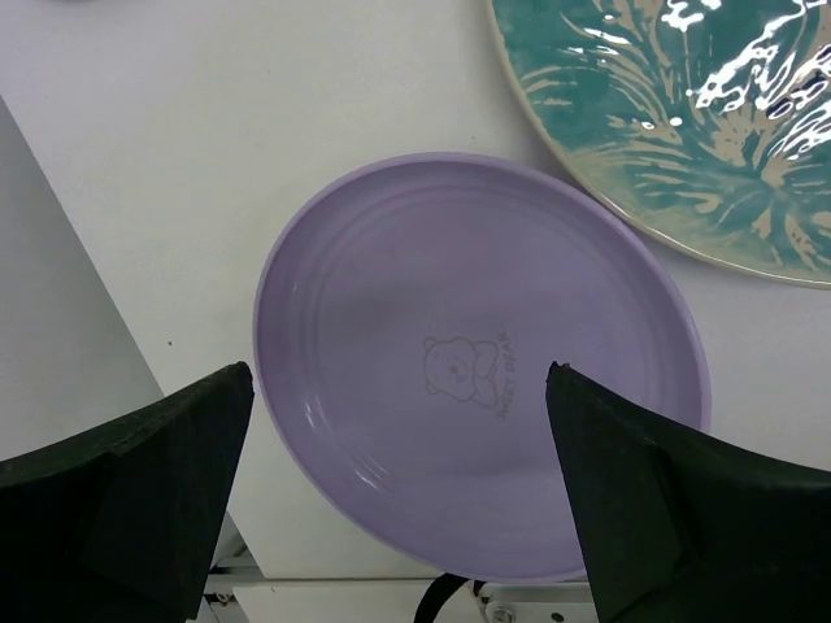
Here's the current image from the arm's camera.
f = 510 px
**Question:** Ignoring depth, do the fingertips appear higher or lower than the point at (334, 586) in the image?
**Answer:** The fingertips are higher in the image.

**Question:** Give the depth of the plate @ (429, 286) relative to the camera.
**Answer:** It's 9.1 inches away.

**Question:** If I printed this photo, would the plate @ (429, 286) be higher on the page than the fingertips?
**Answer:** Yes.

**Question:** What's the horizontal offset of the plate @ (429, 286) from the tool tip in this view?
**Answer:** 0.4 inches right, roughly.

